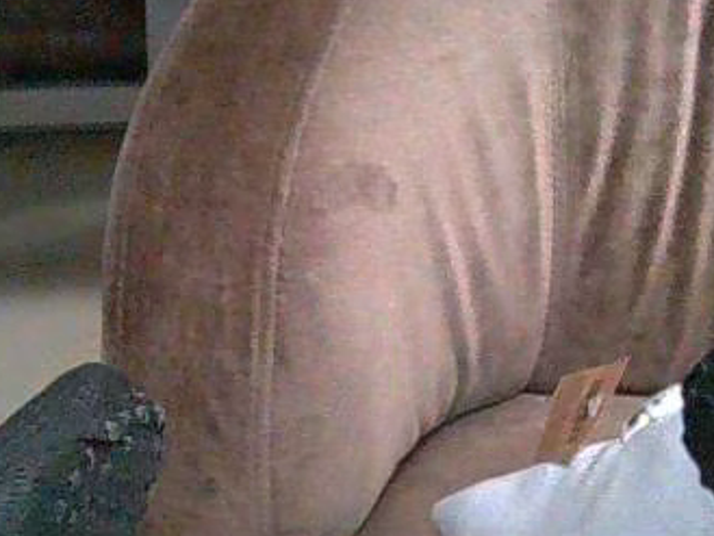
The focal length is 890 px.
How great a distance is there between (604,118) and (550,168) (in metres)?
0.050

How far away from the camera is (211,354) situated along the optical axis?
0.419 metres

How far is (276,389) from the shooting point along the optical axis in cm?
43.2

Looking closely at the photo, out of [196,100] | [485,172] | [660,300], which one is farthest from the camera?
[660,300]

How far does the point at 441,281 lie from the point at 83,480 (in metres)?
0.472

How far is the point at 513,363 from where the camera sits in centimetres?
65.1

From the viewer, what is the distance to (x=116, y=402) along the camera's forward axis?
92 millimetres

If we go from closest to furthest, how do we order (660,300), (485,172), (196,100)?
(196,100) < (485,172) < (660,300)

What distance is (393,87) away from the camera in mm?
487

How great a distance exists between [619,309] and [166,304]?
1.215 ft

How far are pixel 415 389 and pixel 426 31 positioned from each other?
0.211 m

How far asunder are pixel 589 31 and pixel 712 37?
0.295 feet

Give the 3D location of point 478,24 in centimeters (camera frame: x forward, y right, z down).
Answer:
(53.8, 7.2, -14.3)

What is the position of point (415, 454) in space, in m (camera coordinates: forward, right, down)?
(0.626, 0.041, 0.135)

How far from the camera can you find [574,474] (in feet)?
1.107

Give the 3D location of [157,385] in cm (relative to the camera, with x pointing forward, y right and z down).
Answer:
(42.2, -9.6, 5.7)

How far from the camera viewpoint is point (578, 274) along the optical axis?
2.082ft

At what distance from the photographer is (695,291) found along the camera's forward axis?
65.1 centimetres

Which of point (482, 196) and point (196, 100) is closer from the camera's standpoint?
point (196, 100)

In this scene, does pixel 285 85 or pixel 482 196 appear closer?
pixel 285 85

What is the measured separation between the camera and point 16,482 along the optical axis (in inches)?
2.88

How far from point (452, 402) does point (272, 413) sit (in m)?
0.218

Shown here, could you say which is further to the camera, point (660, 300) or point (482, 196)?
point (660, 300)
